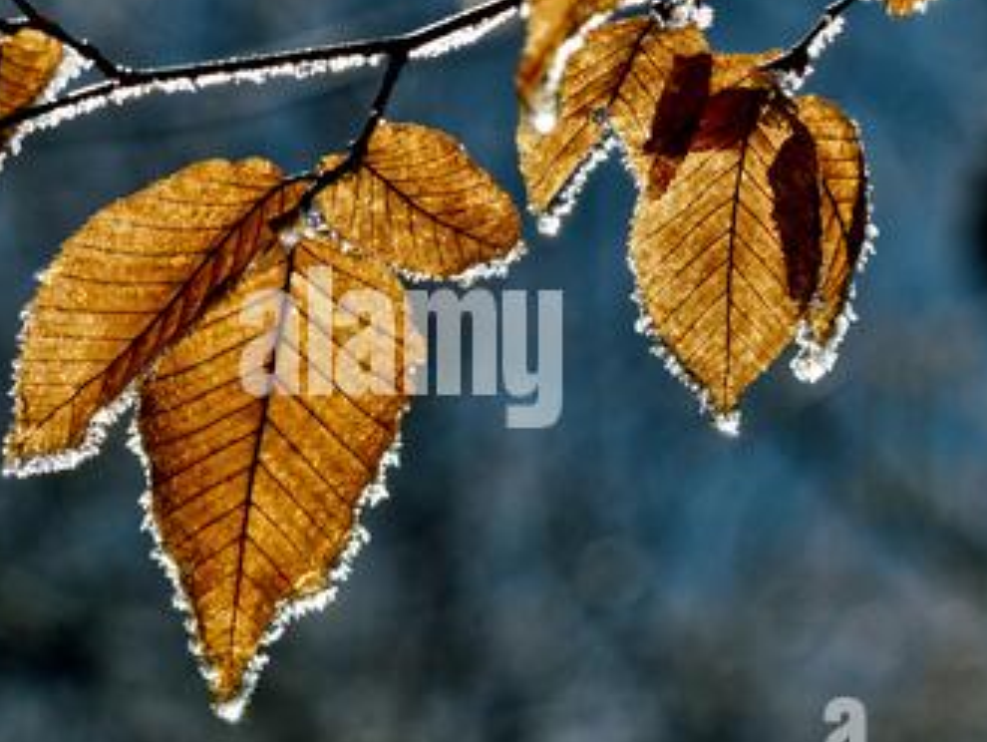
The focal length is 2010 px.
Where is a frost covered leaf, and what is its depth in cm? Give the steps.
Location: (273, 447)
Edges: (219, 710), (327, 243)
Size in pixels = √((327 - 219)² + (710 - 243)²) = 479 px
Real size ≈ 7.2 cm
Distance = focal length · real size / size in pixels = 2010 · 7.2 / 479 = 30.2 cm
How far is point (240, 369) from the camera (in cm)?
30.5
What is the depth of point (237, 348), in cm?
30.5
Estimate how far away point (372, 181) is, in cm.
32.6
